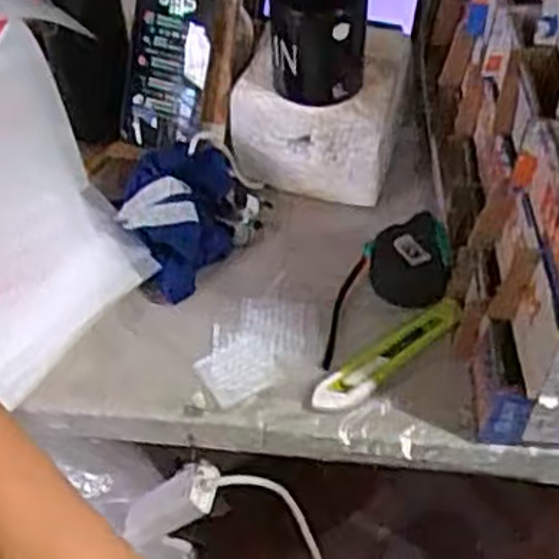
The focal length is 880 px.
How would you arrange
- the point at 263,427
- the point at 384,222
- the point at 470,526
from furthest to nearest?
the point at 470,526 → the point at 384,222 → the point at 263,427

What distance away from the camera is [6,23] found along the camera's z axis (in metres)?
0.67

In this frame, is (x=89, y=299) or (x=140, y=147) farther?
(x=140, y=147)

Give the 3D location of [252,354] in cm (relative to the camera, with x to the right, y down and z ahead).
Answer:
(-2.3, 6.3, 75.7)

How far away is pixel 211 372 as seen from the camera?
0.75 metres

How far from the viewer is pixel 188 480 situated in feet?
2.54

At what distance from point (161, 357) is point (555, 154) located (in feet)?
1.20

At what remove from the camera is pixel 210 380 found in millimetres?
745

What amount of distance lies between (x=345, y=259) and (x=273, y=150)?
13.1cm

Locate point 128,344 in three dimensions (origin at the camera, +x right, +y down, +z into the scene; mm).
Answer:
(-130, 56, 766)

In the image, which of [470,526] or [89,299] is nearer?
[89,299]

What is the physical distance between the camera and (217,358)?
0.76m

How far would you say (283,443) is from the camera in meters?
0.73

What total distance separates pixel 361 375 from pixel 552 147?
0.833 feet

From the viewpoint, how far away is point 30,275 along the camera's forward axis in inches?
30.28

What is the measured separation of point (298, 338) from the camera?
0.77m

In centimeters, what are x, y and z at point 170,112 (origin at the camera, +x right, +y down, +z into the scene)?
(-10.5, -16.1, 84.3)

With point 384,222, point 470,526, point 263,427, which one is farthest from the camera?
point 470,526

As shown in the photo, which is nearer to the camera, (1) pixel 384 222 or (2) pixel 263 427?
(2) pixel 263 427

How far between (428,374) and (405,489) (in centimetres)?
77.2

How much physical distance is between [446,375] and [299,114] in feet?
0.89

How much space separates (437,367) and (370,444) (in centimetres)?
8.8

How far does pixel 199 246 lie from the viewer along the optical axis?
2.561 feet
